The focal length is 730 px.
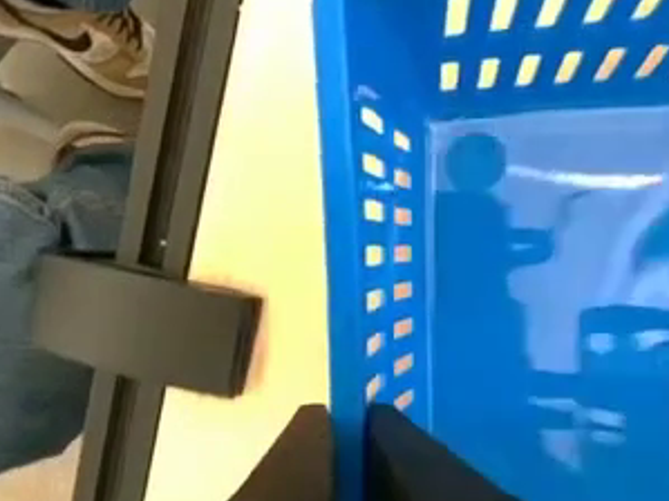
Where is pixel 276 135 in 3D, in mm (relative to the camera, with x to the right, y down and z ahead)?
(-14, -27, 174)

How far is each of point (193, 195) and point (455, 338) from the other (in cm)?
7.1

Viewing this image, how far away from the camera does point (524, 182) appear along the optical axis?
6.32 inches

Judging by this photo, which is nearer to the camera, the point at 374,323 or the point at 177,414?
the point at 374,323

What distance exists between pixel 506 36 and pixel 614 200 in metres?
0.047

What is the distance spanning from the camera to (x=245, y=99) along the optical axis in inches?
6.94

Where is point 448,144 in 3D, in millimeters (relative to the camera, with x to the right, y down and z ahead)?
(24, -23, 163)

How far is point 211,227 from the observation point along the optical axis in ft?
0.581

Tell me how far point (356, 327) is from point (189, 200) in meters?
0.088

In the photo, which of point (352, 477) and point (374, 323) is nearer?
point (352, 477)

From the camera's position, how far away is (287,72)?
0.572 feet

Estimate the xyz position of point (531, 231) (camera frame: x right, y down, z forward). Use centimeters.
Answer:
(4.2, -0.4, 16.0)

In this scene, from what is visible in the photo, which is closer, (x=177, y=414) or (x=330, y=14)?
(x=330, y=14)

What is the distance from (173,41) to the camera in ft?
0.591

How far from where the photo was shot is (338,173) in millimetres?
104

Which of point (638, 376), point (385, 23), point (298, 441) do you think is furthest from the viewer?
point (638, 376)

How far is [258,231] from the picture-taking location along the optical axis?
0.175m

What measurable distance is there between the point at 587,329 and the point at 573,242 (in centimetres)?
1.9

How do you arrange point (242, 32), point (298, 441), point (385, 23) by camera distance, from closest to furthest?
point (298, 441) → point (385, 23) → point (242, 32)

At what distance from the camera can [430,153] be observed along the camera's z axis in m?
0.163

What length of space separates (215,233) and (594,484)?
0.103 meters

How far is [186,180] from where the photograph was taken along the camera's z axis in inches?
7.01

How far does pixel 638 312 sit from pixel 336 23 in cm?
9.3
